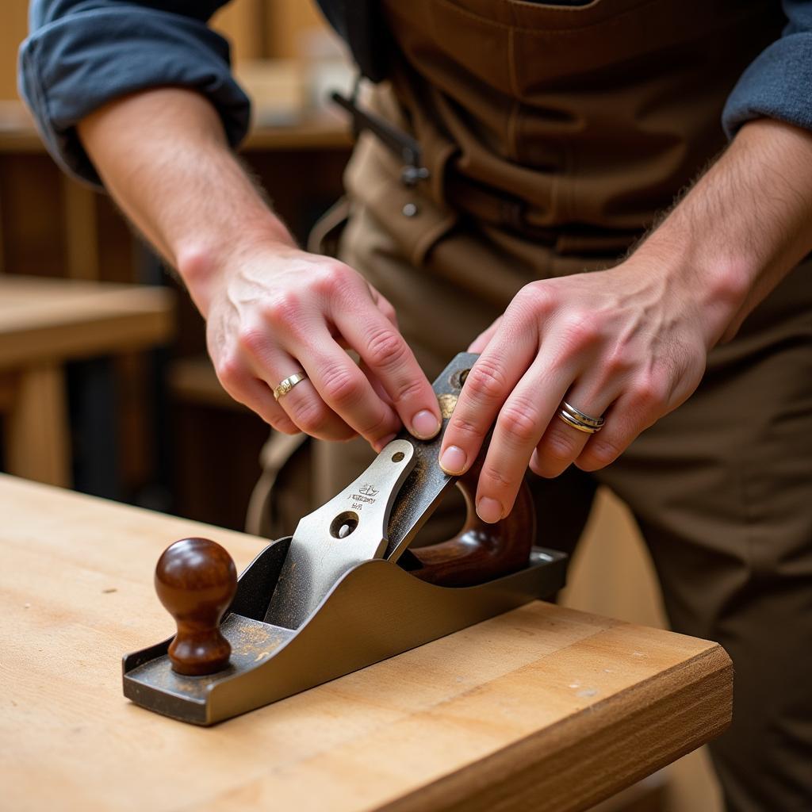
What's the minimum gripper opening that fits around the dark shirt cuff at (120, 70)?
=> ~115 mm
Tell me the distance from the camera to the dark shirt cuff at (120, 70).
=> ~898 mm
